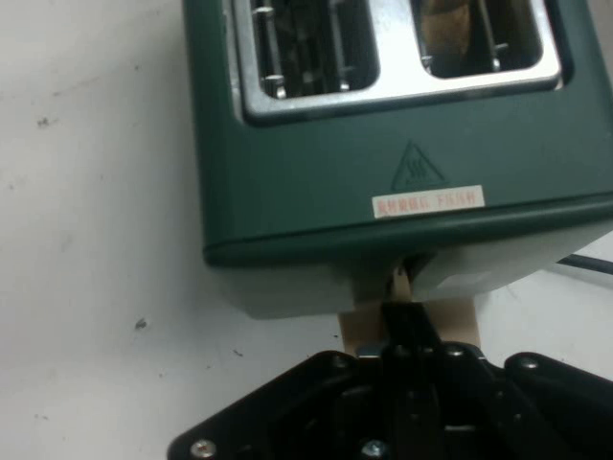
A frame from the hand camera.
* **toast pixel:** (450,29)
